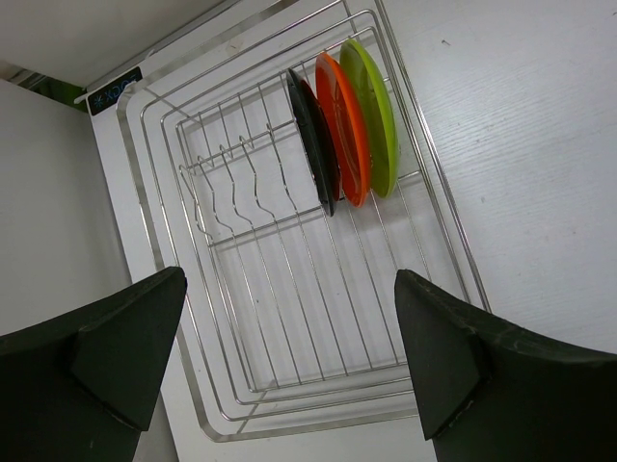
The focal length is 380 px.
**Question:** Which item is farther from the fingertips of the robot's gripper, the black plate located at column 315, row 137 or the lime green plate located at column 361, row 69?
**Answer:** the lime green plate

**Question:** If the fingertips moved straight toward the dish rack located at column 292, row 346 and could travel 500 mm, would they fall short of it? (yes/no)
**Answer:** no

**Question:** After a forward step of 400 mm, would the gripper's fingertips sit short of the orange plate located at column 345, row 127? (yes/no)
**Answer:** no

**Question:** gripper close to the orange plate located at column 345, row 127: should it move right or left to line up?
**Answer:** right

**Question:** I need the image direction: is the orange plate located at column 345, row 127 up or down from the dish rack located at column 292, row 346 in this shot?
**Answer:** up

